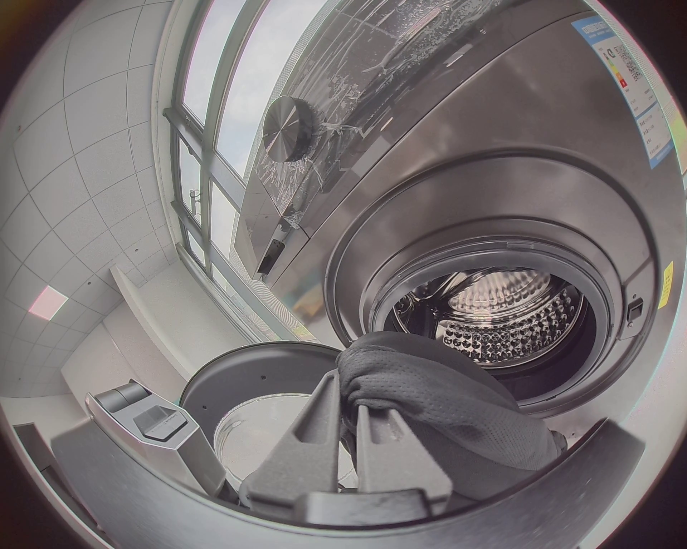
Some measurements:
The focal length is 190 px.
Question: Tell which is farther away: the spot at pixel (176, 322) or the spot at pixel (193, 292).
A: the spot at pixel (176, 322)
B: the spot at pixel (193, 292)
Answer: B

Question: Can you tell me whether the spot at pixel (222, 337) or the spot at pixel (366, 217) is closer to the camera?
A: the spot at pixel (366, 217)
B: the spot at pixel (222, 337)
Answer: A

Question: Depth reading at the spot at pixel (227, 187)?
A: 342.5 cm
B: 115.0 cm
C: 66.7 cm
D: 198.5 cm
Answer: B

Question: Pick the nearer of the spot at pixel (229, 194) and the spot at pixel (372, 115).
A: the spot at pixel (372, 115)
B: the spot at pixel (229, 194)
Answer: A

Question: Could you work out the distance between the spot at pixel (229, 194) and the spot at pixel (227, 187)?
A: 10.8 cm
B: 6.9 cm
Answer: B

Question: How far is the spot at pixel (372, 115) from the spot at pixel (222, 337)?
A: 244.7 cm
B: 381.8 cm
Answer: B

